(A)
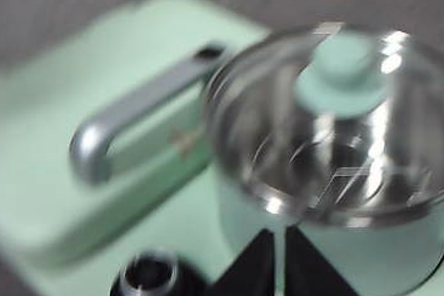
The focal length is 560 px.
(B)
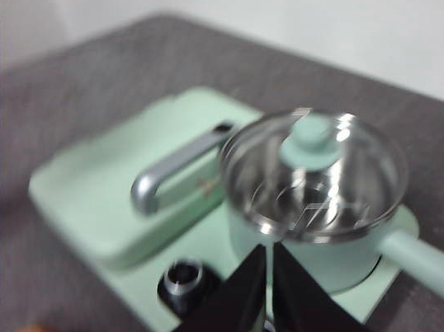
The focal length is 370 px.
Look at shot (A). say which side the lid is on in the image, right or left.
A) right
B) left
A
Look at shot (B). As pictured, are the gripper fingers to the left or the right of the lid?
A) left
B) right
A
